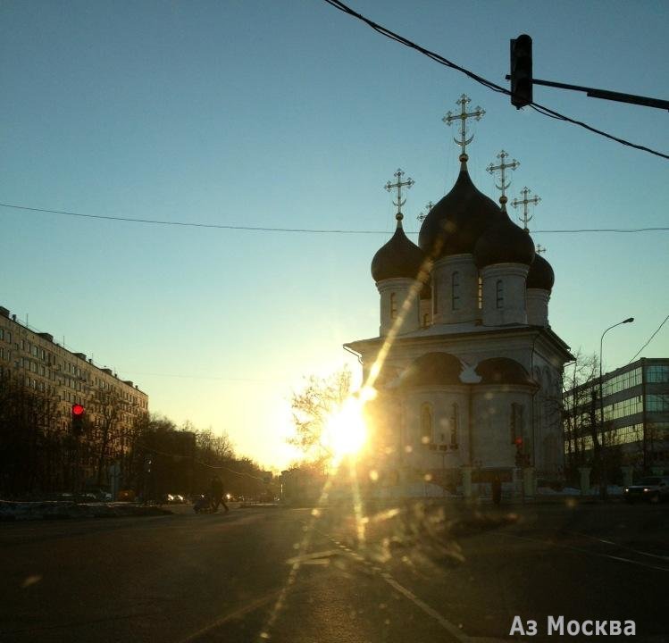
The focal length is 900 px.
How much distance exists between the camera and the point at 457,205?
58938 millimetres

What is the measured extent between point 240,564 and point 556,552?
510 centimetres

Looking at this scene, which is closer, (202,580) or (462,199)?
(202,580)

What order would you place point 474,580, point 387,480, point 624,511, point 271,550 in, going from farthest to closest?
1. point 387,480
2. point 624,511
3. point 271,550
4. point 474,580

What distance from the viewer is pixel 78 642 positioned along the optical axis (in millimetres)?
6621

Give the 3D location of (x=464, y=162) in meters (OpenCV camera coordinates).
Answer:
(8.68, -10.68, 60.16)

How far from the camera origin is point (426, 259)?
59625 millimetres

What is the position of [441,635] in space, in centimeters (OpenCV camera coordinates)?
(82, 239, 684)

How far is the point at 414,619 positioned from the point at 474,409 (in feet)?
152

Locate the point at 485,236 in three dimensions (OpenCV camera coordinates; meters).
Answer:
(9.32, -5.26, 55.41)

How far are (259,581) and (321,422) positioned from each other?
56.9m

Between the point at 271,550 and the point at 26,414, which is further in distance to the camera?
the point at 26,414

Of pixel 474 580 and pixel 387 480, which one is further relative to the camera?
pixel 387 480

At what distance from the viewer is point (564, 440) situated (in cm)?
6088

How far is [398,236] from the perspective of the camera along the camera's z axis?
197 feet

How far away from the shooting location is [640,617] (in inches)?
305

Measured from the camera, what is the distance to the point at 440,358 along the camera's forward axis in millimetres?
53750

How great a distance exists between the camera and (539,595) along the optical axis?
9.12 m

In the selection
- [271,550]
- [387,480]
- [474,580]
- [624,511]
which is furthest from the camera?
[387,480]

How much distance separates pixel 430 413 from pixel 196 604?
1758 inches

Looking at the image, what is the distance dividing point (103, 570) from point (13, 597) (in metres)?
2.74

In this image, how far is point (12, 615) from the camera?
790 cm

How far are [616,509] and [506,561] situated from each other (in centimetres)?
2258
